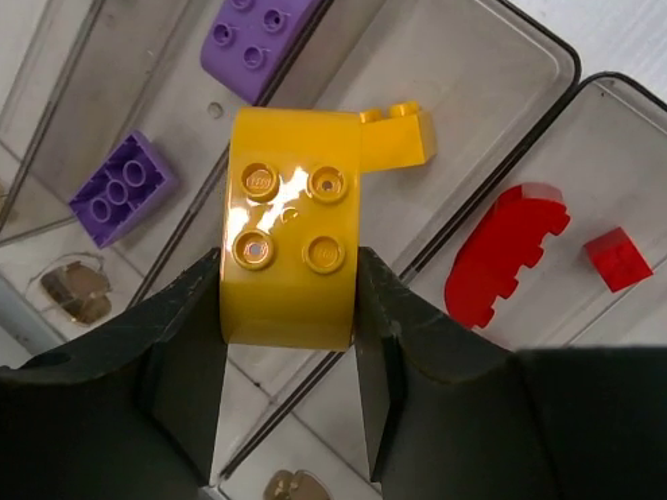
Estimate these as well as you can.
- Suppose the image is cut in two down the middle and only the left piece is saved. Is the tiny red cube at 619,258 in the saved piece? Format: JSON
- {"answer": "no"}
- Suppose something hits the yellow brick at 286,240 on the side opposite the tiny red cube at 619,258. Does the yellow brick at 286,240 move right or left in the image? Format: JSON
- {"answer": "right"}
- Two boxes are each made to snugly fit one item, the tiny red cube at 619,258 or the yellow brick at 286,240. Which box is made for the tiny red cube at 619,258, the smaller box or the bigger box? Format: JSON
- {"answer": "the smaller box"}
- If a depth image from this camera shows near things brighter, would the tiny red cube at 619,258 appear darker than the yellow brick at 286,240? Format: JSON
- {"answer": "yes"}
